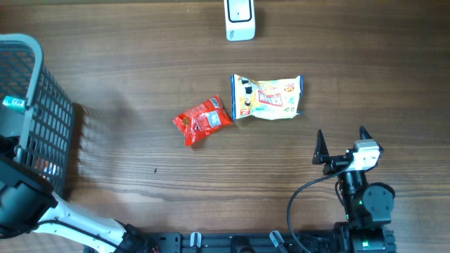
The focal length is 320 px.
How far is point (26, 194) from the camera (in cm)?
49.3
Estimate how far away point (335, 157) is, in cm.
68.7
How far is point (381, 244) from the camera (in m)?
0.626
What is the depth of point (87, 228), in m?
0.599
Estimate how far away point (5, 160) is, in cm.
48.4
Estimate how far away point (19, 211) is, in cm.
49.1
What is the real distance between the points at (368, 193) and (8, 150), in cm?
77.1
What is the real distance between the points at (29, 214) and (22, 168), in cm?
7.4
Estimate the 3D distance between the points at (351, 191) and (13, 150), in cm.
76.1
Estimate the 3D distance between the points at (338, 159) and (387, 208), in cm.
13.9
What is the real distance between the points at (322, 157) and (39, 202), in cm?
53.8
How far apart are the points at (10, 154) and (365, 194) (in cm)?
76.7
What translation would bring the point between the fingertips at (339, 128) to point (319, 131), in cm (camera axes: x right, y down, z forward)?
-5.1, 0.5, -1.0
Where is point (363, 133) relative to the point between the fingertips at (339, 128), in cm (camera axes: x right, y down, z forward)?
4.9, 1.0, -1.5
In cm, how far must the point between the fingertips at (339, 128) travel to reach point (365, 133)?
5.6
